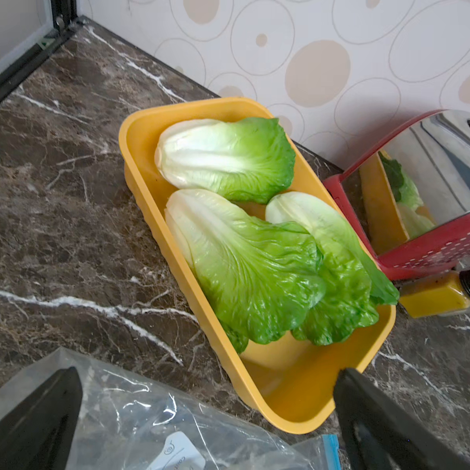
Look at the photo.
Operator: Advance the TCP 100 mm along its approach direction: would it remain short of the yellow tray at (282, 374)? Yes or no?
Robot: yes
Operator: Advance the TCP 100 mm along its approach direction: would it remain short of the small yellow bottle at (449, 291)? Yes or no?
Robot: yes
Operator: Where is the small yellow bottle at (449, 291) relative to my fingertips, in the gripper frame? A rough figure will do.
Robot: Move the gripper 35 cm right, 15 cm down and 24 cm forward.
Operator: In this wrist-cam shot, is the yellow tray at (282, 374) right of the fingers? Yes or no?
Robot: yes
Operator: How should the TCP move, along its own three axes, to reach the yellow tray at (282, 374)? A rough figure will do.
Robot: In the gripper's frame, the offset from the fingertips to the yellow tray at (282, 374) is 9 cm right, 19 cm down and 14 cm forward.
